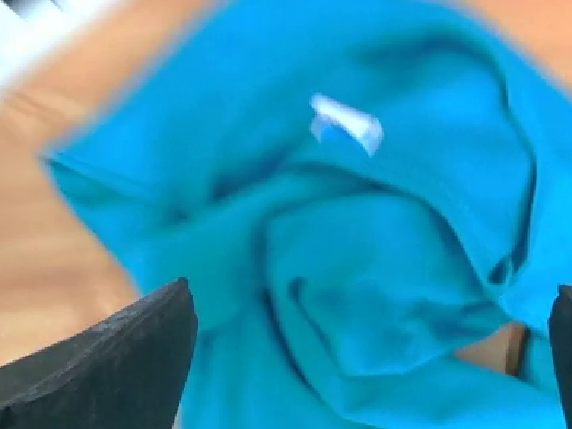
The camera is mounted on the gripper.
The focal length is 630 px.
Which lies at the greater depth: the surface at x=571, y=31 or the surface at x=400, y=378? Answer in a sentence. Of the surface at x=571, y=31 and the surface at x=400, y=378, the more remote from the camera is the surface at x=571, y=31.
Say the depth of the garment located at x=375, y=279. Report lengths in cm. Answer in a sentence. Looking through the camera, the garment located at x=375, y=279 is about 26.0 cm away.
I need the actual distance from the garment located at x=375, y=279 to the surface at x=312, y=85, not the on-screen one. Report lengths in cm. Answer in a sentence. The distance from the garment located at x=375, y=279 to the surface at x=312, y=85 is 8.8 cm.
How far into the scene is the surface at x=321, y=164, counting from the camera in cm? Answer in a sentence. The range from the camera to the surface at x=321, y=164 is 26.0 cm.
